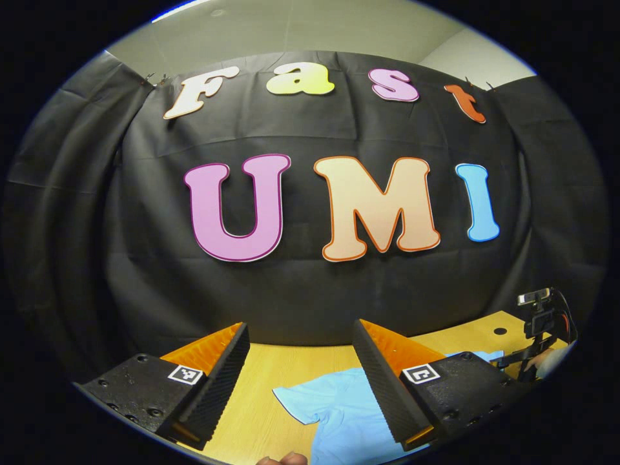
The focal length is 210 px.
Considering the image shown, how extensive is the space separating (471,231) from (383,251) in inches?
11.69

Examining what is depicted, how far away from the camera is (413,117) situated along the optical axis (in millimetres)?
529

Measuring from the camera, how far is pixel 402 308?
502 mm

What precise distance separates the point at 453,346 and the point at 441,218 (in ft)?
1.379

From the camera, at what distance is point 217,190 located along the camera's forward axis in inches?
20.14

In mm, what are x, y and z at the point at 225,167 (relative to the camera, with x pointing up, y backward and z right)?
(204, -510, -233)

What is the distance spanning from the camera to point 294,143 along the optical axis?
526 millimetres

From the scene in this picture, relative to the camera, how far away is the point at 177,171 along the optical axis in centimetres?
52.7

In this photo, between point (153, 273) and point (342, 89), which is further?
point (342, 89)

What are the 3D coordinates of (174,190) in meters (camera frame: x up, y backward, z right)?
(0.150, -0.523, -0.416)

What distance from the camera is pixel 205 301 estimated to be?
1.722 ft

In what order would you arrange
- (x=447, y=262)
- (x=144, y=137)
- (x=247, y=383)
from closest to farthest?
(x=247, y=383)
(x=447, y=262)
(x=144, y=137)

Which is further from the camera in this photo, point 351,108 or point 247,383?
point 351,108

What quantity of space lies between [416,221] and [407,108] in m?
0.466

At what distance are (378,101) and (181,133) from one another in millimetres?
693

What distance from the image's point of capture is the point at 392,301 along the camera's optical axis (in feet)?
1.651

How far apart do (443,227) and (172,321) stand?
34.86 inches

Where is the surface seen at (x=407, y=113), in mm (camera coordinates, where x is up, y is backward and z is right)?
(456, -533, 332)

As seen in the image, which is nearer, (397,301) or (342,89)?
(397,301)

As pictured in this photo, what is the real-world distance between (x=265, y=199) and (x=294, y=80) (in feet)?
1.812

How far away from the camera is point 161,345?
0.469 meters

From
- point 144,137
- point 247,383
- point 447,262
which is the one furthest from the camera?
point 144,137

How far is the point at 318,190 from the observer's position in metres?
0.510
